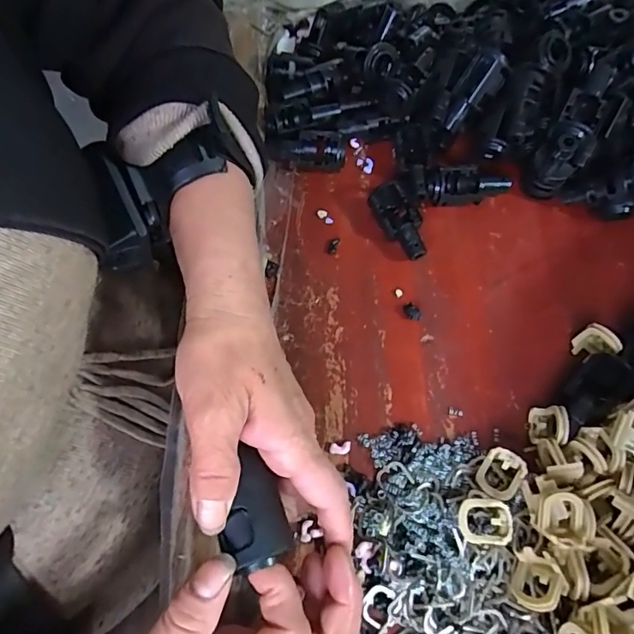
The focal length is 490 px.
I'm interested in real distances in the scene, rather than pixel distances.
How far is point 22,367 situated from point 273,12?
36.4 cm

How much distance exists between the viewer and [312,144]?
35.0 centimetres

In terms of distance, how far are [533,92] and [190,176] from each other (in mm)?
228

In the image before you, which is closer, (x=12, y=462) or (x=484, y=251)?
(x=12, y=462)

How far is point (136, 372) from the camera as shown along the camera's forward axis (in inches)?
10.83

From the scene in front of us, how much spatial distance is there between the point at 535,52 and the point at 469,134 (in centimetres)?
6.3

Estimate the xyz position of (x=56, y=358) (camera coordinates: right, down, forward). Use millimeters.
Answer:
(-101, 16, 189)

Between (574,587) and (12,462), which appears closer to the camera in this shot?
(12,462)

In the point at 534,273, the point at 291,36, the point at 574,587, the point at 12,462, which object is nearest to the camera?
the point at 12,462

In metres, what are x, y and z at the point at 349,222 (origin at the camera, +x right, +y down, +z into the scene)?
(0.023, -0.066, 0.340)

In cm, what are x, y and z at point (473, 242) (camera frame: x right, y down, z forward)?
(10.6, -5.1, 33.2)

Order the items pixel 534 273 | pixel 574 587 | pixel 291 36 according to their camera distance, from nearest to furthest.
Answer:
pixel 574 587 → pixel 534 273 → pixel 291 36

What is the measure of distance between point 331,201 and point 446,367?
0.14 m

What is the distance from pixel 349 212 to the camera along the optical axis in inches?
13.49

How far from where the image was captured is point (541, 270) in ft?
1.06

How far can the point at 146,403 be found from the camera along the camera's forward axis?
11.05 inches

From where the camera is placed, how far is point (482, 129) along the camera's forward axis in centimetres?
33.8

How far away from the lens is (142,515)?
11.39 inches

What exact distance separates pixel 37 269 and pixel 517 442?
0.840ft

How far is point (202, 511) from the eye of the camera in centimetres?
20.1

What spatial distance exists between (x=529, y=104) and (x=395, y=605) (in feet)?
1.01

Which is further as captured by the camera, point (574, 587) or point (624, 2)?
point (624, 2)

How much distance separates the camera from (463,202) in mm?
331
